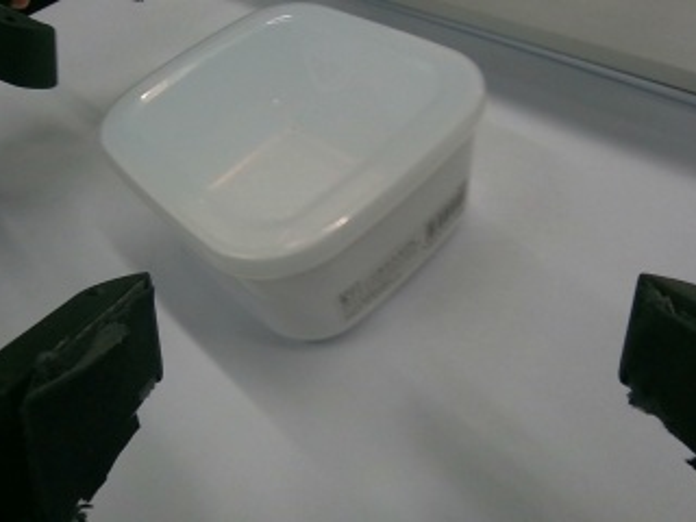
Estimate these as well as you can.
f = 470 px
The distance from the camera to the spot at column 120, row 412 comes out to 72 millimeters.
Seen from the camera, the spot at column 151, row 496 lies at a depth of 161 millimeters.
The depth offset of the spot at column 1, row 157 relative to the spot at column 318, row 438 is 130 millimeters.
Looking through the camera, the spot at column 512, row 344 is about 170 millimeters away.
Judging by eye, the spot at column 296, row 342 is 186 millimeters from the camera.
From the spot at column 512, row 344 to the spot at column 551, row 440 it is 34 millimeters.
